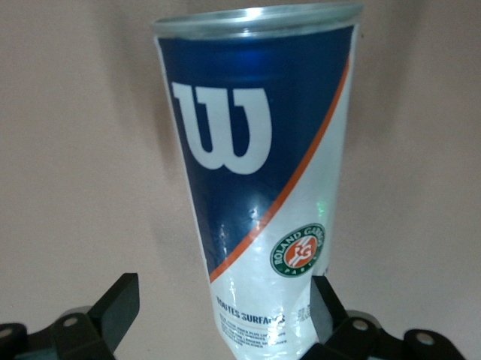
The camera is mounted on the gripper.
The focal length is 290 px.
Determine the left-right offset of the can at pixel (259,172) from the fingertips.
Right: 0.6 inches.
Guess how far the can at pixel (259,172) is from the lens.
~4.0 inches.
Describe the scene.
A tall Wilson can with a blue and white design, an orange diagonal stripe and a round Roland Garros logo stands out against a plain beige background. Two black gripper fingers reach in from the bottom of the view, with the right one overlapping the can's lower edge.
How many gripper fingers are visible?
Two gripper fingers are visible.
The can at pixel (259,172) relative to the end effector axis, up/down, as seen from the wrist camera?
Up: 2.8 inches.
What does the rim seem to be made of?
The rim seems to be made of shiny, silvery metal.
